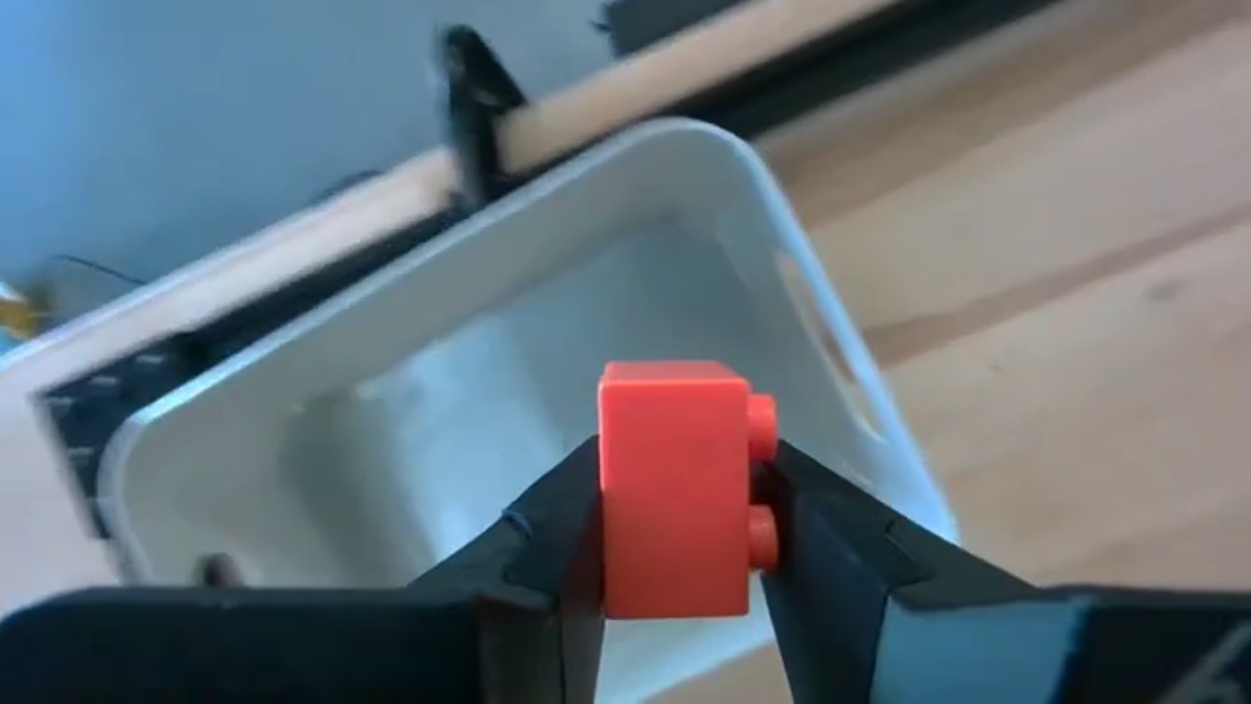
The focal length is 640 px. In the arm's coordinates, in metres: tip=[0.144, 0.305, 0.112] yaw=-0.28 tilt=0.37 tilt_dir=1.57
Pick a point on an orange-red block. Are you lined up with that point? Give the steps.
Orange-red block: at (673, 487)
Going straight down, the gripper lands at: (688, 468)
Offset right in the image ~ -0.002 m
Offset up in the image ~ 0.003 m
Image right, in the arm's axes = (cos(yaw), sin(yaw)) = (cos(-0.28), sin(-0.28)) = (0.961, -0.276)
Image up, in the arm's axes = (-sin(yaw), cos(yaw)) = (0.276, 0.961)
Move = offset right * image right + offset up * image up = -0.002 * (0.961, -0.276) + 0.003 * (0.276, 0.961) = (-0.001, 0.003) m
Target = tip + move = (0.144, 0.305) + (-0.001, 0.003) = (0.143, 0.308) m
Length of the move = sqrt((-0.001)**2 + 0.003**2) = 0.003 m
Lined up (within 0.02 m)? 0.003 < 0.02, so yes
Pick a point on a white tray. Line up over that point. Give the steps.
White tray: at (489, 392)
Going straight down, the gripper lands at: (688, 468)
Offset right in the image ~ -0.078 m
Offset up in the image ~ 0.007 m
Image right, in the arm's axes = (cos(yaw), sin(yaw)) = (cos(-0.28), sin(-0.28)) = (0.961, -0.276)
Image up, in the arm's axes = (-sin(yaw), cos(yaw)) = (0.276, 0.961)
Move = offset right * image right + offset up * image up = -0.078 * (0.961, -0.276) + 0.007 * (0.276, 0.961) = (-0.073, 0.028) m
Target = tip + move = (0.144, 0.305) + (-0.073, 0.028) = (0.071, 0.333) m
Length of the move = sqrt((-0.073)**2 + 0.028**2) = 0.078 m
Lined up to begin with (within 0.02 m)? 0.078 >= 0.02, so no
